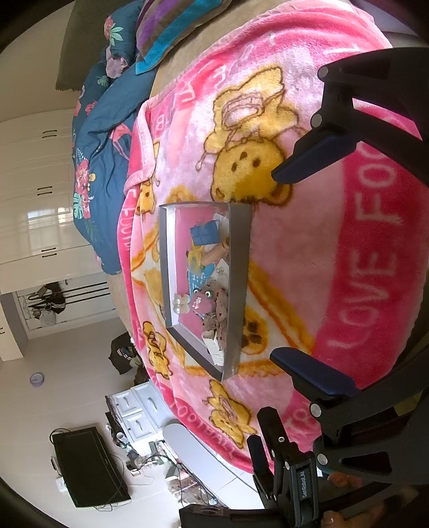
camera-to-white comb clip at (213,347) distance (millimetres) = 311
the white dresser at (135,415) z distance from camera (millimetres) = 1160
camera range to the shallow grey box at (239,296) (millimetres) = 288
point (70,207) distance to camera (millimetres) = 2037
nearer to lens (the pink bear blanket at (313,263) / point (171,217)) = pink bear blanket at (313,263)
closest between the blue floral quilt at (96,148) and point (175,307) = point (175,307)
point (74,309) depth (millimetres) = 2766
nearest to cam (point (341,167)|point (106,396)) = point (341,167)
